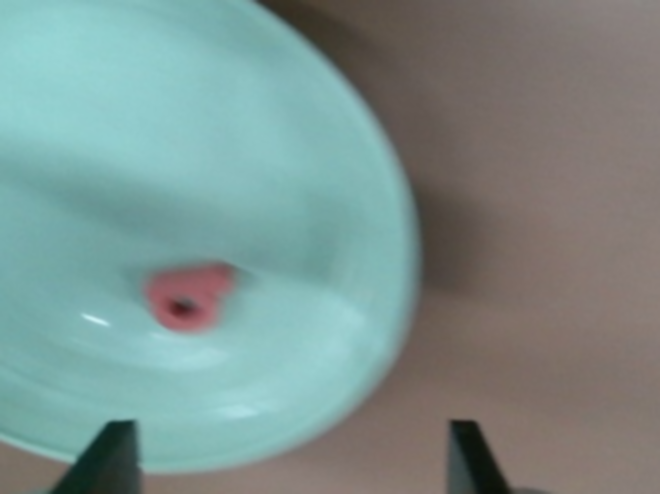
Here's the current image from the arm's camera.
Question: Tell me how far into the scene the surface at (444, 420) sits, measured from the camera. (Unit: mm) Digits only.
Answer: 275

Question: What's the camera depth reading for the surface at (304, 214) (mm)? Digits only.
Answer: 209

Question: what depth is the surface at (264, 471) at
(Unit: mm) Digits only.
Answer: 298

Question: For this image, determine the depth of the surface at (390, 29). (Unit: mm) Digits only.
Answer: 180

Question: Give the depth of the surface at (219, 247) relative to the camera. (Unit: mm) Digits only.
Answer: 219

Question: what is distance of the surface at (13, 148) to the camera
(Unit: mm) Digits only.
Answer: 200

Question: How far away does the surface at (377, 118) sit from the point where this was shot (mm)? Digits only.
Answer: 197

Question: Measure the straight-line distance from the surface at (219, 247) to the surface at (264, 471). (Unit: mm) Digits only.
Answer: 132

